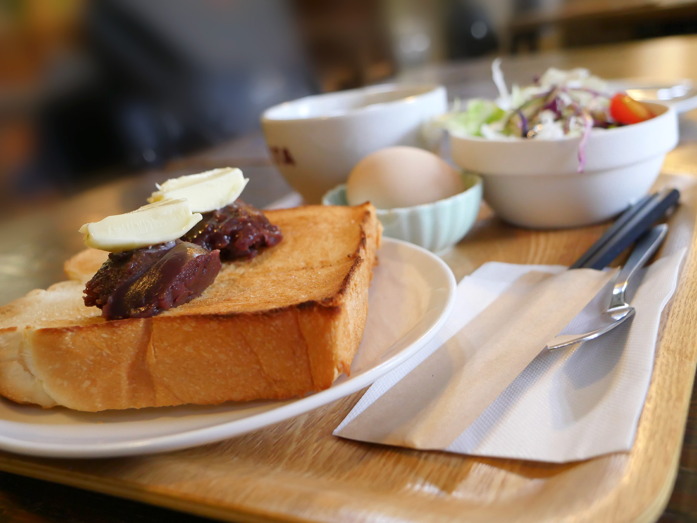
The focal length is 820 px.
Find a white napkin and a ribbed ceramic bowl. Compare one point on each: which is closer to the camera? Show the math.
White napkin: at (554, 379), depth ≈ 30.1 cm
Ribbed ceramic bowl: at (428, 216), depth ≈ 40.4 cm
Depths: 30.1 < 40.4
Closer to the camera: white napkin
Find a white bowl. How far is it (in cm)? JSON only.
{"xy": [557, 176], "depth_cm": 41.5}
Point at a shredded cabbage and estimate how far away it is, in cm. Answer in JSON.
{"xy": [536, 108], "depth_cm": 44.7}
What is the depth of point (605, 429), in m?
0.27
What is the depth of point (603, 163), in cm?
40.7
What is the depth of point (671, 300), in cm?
33.0
